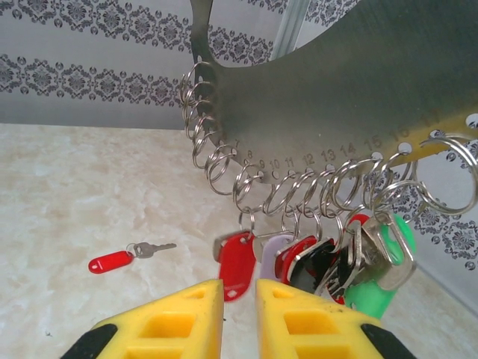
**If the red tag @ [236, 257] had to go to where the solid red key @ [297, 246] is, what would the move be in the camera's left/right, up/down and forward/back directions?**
0.027 m right, then 0.015 m up, then 0.040 m back

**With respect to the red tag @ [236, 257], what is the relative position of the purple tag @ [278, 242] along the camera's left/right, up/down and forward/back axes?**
0.020 m right, then 0.015 m up, then 0.030 m back

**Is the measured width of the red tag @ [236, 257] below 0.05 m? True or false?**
True

